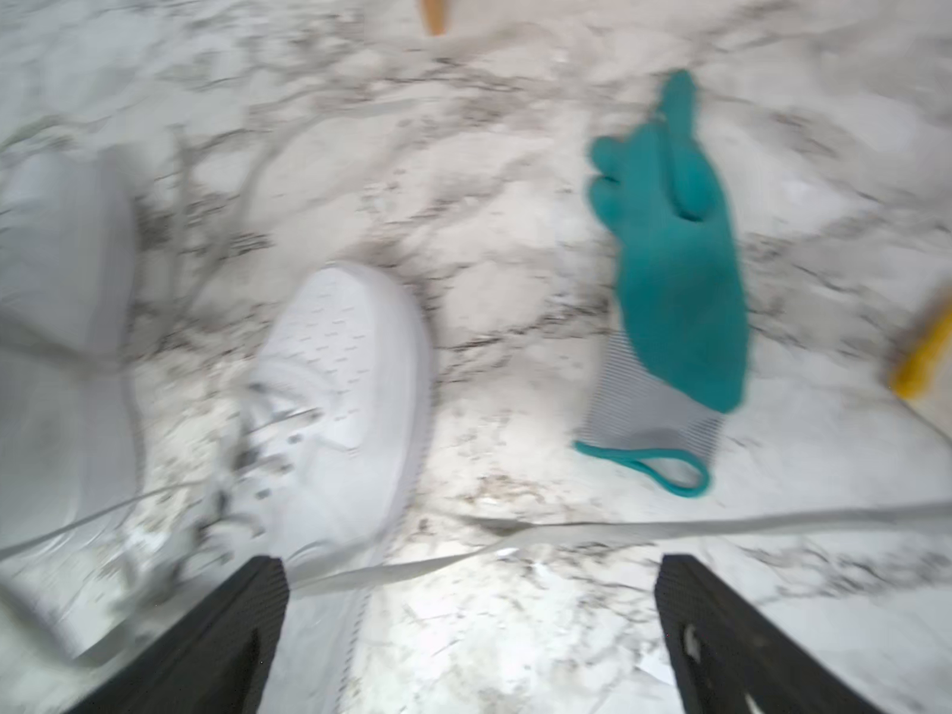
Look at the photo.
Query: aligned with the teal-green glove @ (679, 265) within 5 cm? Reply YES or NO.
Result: NO
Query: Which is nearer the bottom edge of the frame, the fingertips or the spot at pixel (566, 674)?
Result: The spot at pixel (566, 674) is closer to the bottom edge than the fingertips.
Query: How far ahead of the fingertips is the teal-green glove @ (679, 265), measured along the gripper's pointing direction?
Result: About 132 mm, forward only.
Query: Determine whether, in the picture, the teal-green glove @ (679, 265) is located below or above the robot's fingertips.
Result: In the picture, the teal-green glove @ (679, 265) is above the robot's fingertips.
